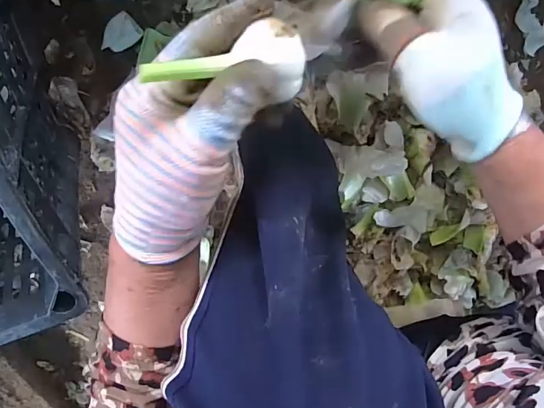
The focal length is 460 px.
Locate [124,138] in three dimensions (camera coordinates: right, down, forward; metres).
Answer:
(-0.079, -0.033, 0.232)

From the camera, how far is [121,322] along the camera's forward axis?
0.288m

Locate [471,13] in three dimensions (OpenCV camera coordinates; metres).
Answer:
(0.115, -0.110, 0.231)

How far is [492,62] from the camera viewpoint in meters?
0.238

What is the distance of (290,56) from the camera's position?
222 millimetres

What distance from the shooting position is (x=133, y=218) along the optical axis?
9.98 inches

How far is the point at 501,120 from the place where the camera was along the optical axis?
0.811 ft

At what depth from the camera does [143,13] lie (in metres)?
0.401

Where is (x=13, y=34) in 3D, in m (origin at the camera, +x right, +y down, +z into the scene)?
(-0.246, -0.151, 0.357)

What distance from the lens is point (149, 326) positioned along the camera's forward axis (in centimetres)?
28.5

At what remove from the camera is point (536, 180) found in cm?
25.9

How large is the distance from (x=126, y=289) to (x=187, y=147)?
0.362 feet

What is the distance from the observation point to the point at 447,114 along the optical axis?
250 millimetres
